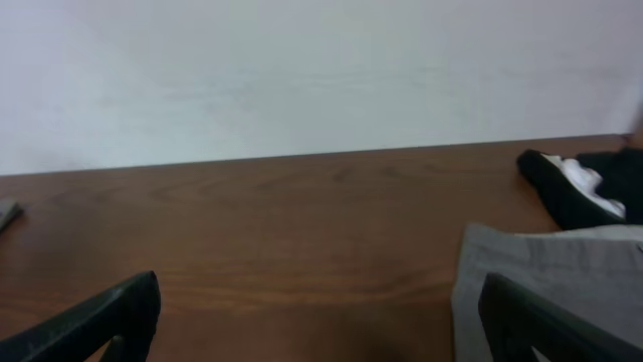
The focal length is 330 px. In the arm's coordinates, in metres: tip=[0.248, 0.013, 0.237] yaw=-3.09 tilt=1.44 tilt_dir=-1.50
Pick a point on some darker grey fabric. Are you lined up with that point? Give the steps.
Darker grey fabric: pixel (581, 270)
Where the gripper would land if it went straight down: below the image
Error right in the image ≈ 0.269 m
Error up in the image ≈ 0.194 m
Image right, in the arm's axes = (cos(yaw), sin(yaw)) = (cos(-3.09), sin(-3.09)) = (-0.999, -0.052)
Image up, in the arm's axes = (-sin(yaw), cos(yaw)) = (0.052, -0.999)
Move = error right × image right + error up × image up = 0.269 × (-0.999, -0.052) + 0.194 × (0.052, -0.999) = (-0.259, -0.208) m
New position = tip + move = (0.248, 0.013) + (-0.259, -0.208) = (-0.011, -0.195) m
Distance to move = √((-0.259)² + (-0.208)²) = 0.332 m
Lined up (within 0.02 m)? 0.332 ≥ 0.02, so no
